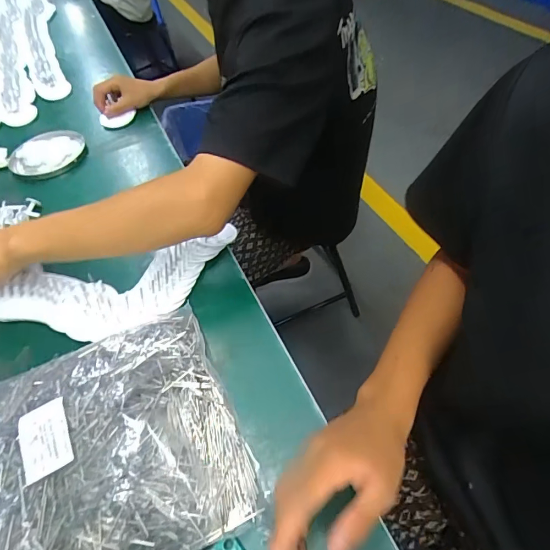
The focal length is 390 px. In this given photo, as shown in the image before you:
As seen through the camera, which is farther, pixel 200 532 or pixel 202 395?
pixel 202 395

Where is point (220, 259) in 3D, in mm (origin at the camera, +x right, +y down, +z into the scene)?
(-70, -21, 514)

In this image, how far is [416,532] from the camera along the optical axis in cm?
48.5

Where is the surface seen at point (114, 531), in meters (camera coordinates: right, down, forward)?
(-0.128, 0.203, 0.325)

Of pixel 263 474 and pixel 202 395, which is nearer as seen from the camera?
pixel 263 474

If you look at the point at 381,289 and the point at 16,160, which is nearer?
the point at 16,160

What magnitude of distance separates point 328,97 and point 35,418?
0.485 m

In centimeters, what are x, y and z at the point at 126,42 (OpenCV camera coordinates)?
(-72.8, -114.7, 190.6)

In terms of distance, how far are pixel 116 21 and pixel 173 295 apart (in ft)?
5.961

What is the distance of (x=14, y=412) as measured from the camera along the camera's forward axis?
37.0 cm

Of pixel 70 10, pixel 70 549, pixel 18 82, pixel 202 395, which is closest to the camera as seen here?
pixel 70 549

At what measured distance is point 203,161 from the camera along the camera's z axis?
1.317 ft

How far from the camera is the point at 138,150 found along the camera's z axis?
68.5cm

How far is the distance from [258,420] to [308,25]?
414 mm

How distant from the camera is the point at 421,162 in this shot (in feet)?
5.811

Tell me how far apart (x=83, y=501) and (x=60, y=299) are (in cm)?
23.8

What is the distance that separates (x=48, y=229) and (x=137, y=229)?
3.51 inches

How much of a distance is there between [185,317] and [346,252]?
0.928 m

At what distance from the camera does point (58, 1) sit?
48.52 inches

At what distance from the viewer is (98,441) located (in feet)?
1.162

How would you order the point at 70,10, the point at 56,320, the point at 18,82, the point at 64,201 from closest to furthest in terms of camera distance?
the point at 56,320 → the point at 64,201 → the point at 18,82 → the point at 70,10

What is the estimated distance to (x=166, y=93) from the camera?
77.0 centimetres

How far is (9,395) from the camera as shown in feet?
1.294
